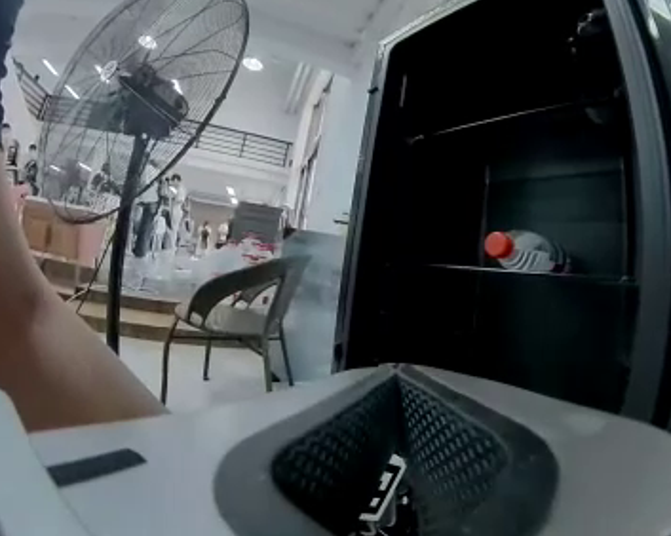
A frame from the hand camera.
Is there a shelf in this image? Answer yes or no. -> yes
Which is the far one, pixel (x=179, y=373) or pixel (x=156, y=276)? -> pixel (x=156, y=276)
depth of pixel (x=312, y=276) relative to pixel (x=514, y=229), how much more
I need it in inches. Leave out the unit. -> 43.2
